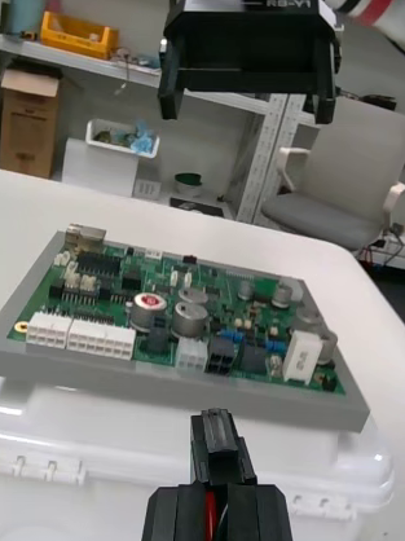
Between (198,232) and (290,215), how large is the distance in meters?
1.33

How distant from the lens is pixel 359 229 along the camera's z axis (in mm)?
2200

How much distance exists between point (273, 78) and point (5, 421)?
279 millimetres

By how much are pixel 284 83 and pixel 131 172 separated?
7.937ft

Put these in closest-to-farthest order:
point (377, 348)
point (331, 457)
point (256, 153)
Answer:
point (331, 457)
point (377, 348)
point (256, 153)

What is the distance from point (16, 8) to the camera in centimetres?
244.5

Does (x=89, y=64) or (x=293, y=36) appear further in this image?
(x=89, y=64)

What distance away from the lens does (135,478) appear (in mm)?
271

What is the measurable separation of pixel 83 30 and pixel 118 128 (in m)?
0.53

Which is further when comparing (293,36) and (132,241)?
(132,241)

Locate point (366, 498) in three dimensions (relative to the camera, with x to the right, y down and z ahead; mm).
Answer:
(93, 129, 280)

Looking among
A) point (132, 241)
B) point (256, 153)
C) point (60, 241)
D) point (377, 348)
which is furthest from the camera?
point (256, 153)

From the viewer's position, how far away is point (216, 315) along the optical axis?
31.3cm

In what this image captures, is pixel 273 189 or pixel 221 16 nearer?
pixel 221 16

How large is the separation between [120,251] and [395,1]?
357 millimetres

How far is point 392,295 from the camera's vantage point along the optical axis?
9.521 ft

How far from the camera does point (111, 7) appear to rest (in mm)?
2747

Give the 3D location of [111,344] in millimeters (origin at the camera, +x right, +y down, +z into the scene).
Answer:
(-45, 37, 255)

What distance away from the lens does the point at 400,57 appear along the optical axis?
295.4 centimetres

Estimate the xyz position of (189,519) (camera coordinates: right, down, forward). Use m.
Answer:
(-0.003, 0.050, 0.101)

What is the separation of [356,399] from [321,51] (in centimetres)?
22.5

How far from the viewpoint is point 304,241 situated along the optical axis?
1.04 meters

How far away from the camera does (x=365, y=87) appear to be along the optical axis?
3018 mm
